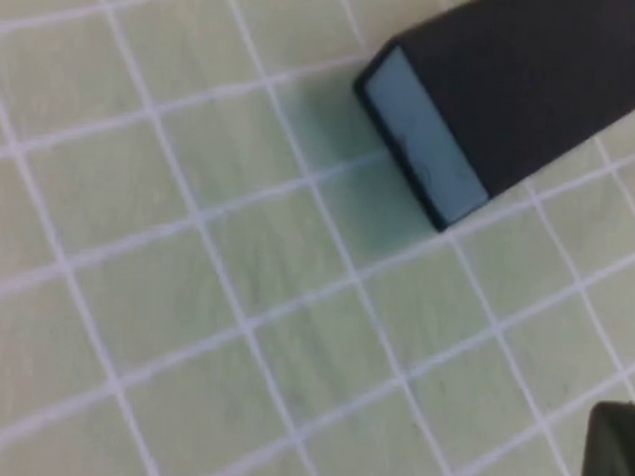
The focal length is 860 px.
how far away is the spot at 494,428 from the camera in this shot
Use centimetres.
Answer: Close to 31.8cm.
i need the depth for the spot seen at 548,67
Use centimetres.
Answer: It's roughly 33.4cm from the lens.
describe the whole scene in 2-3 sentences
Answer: A pale greenish-beige tiled surface with light grout lines fills most of the view. A black rectangular object with a grey end face sits at the upper right, running out of frame. A small dark piece, probably part of the gripper, shows at the lower right edge.
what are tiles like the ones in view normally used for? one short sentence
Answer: They cover floors or walls with a hard, easy-to-clean surface.
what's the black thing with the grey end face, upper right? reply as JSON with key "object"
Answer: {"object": "black rectangular box or block"}
